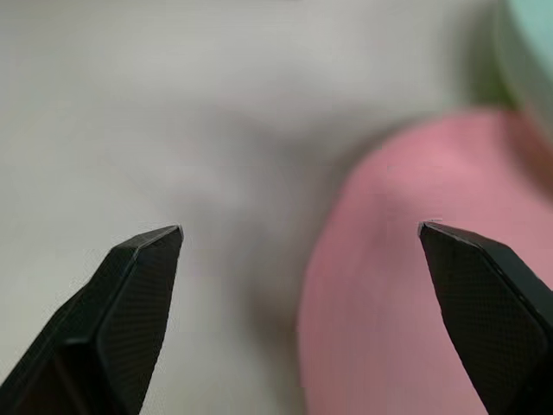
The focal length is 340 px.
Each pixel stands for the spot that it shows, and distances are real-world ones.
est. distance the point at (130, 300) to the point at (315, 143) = 13.0 cm.
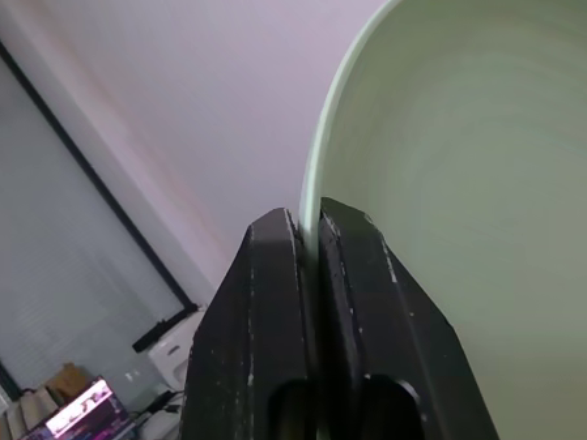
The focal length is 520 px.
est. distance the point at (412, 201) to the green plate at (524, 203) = 3.4 cm.
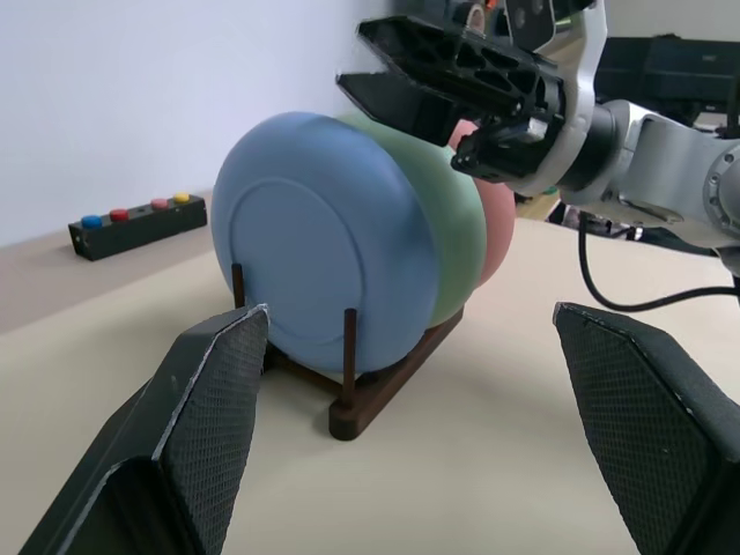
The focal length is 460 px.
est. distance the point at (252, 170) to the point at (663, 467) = 26.9 cm.
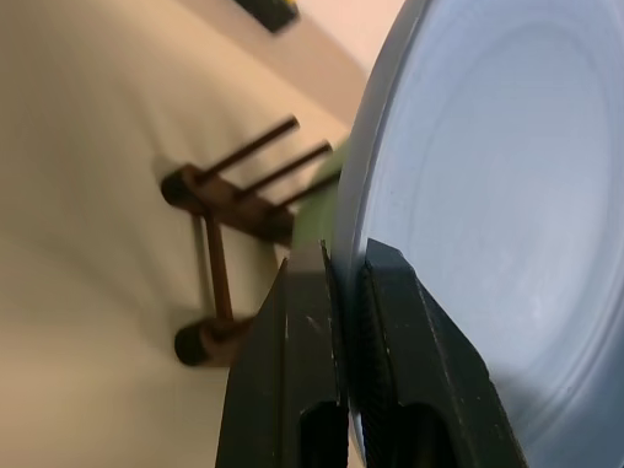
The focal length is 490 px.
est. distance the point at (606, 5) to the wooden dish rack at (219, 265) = 23.9 cm.
